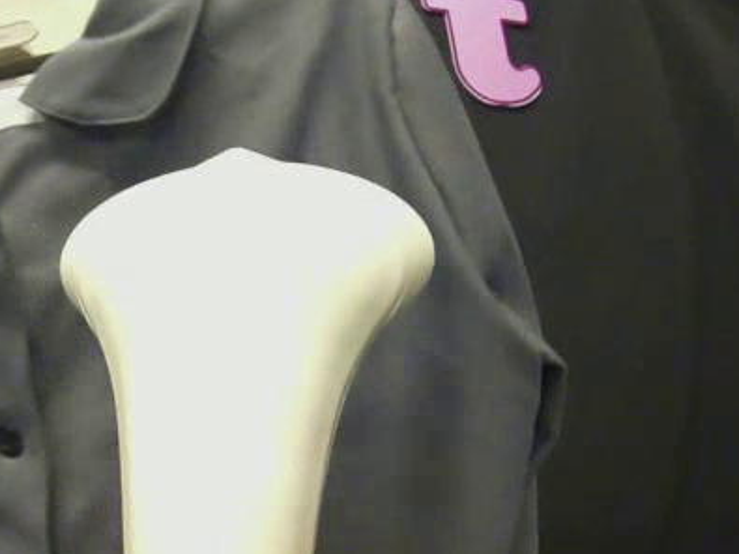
### Locate the white garment steamer and estimate the distance from the camera (inches). (Use "None" if it's out of view.)
(232, 416), 4 inches

